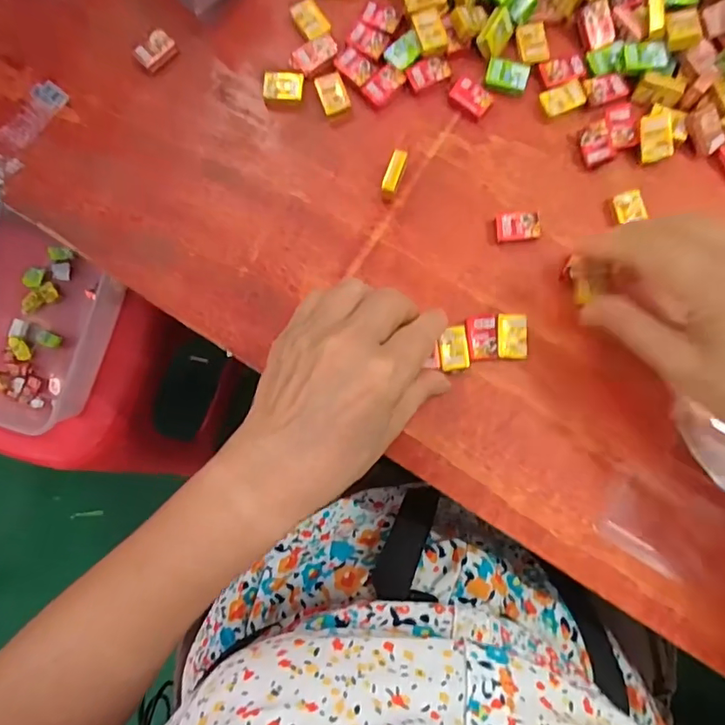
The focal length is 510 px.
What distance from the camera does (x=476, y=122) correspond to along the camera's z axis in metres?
0.32

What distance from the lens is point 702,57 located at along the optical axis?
0.30 meters

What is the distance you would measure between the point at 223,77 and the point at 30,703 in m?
0.35

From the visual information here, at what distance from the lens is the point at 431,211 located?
1.034 feet

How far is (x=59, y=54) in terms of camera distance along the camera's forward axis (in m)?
0.33

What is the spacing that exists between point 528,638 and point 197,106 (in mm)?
381

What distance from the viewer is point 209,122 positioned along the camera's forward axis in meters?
0.33

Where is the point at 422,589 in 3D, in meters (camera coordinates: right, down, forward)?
(0.038, 0.145, 0.324)

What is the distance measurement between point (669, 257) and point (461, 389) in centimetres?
12.7

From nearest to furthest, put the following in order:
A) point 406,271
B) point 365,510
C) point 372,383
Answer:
point 372,383 < point 406,271 < point 365,510

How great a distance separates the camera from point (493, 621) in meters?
0.28

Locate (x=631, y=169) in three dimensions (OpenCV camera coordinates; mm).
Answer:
(166, -119, 312)

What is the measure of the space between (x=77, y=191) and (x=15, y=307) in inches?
14.98

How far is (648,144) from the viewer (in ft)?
0.99

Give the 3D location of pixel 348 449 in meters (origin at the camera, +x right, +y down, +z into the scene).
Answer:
(-0.006, 0.040, 0.232)

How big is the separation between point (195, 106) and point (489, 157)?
0.631ft

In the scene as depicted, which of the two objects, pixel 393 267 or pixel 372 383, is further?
pixel 393 267

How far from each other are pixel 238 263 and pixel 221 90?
0.12m

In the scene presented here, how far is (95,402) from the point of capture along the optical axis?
621 millimetres

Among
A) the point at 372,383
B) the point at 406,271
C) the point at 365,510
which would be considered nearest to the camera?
the point at 372,383

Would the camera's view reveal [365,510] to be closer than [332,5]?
No

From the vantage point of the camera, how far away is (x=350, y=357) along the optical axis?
0.23m
